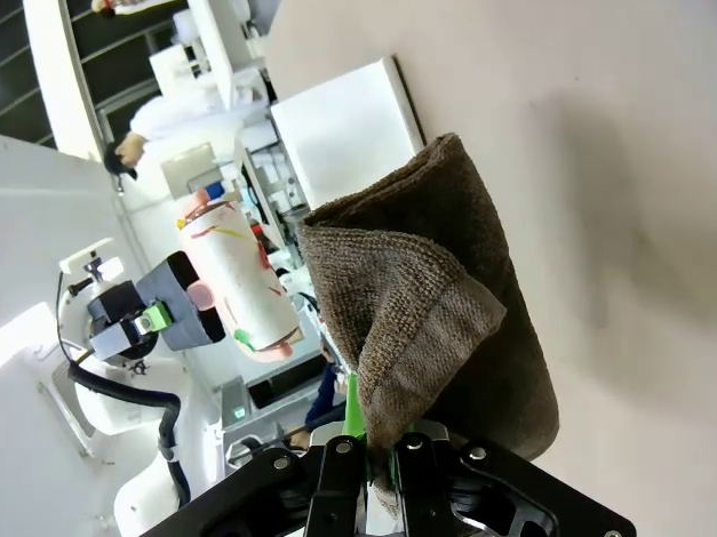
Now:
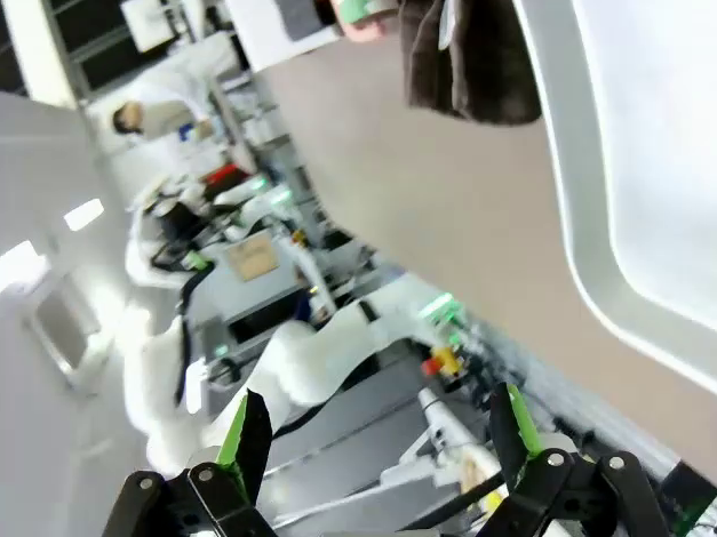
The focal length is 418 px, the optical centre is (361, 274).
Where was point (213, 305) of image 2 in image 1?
[232, 368]
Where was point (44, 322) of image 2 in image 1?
[59, 387]
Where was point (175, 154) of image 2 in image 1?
hidden
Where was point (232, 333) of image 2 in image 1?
[251, 397]
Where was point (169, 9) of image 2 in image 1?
[197, 65]
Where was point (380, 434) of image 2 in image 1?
hidden
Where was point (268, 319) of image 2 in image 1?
[291, 386]
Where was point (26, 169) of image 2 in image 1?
[47, 224]
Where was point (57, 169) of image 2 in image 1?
[80, 225]
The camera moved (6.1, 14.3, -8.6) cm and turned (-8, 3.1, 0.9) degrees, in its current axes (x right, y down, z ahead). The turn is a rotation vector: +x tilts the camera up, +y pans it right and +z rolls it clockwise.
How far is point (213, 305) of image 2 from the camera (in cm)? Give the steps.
Match in image 1: (232, 368)
Lens distortion: too large to triangulate
Depth by eye ≈ 527.4 cm
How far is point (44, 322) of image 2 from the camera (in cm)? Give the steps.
Match in image 1: (59, 387)
Lens distortion: too large to triangulate
Depth by eye ≈ 225.8 cm
